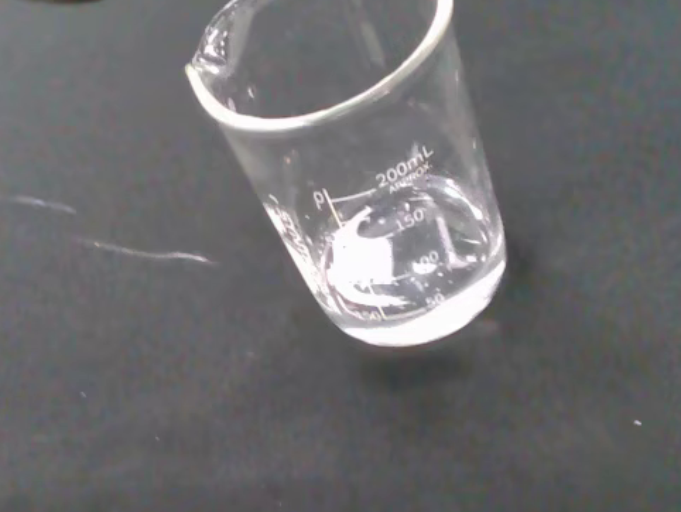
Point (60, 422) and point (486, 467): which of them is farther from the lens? point (60, 422)
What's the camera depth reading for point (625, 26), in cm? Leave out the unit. 33.0
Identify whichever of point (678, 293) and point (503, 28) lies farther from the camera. point (503, 28)
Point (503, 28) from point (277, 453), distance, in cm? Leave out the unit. 19.4
